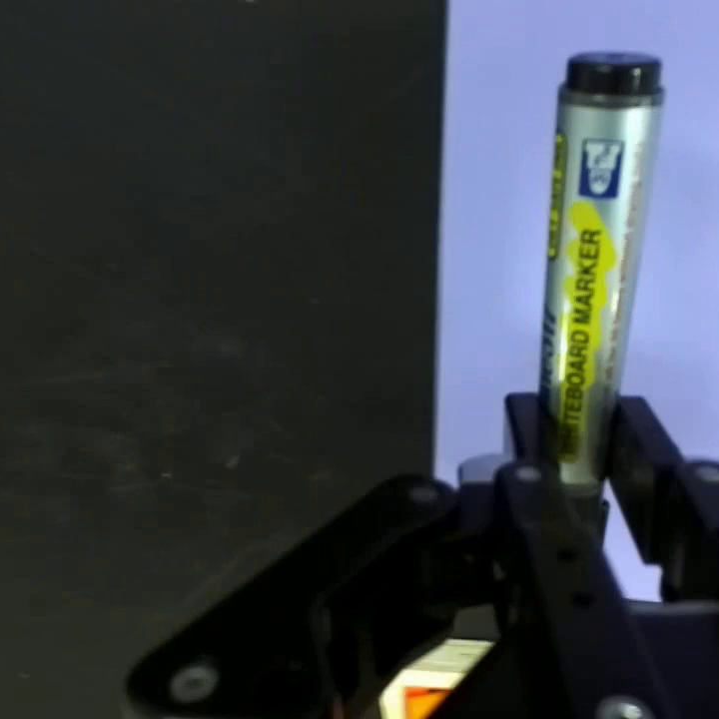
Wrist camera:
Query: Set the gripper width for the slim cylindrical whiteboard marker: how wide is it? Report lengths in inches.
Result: The slim cylindrical whiteboard marker is approximately 0.7 inches in width.
